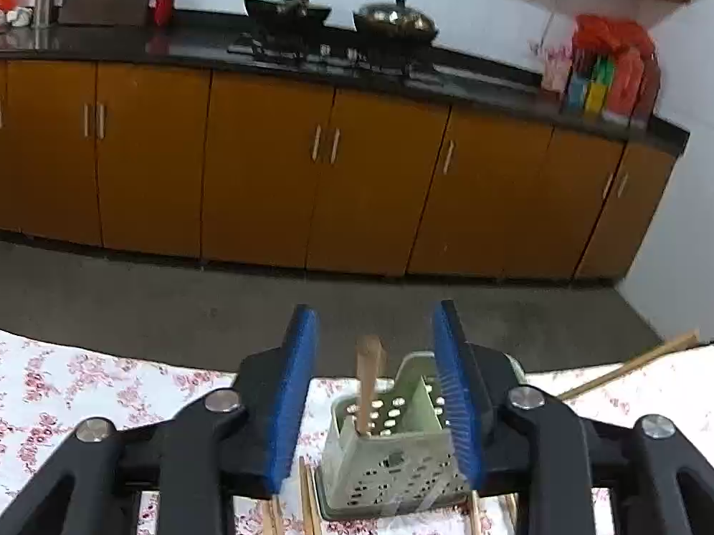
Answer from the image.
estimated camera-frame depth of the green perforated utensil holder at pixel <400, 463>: 0.246 meters
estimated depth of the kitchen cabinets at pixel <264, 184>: 1.373 meters
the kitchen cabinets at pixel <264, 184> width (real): 0.366 meters
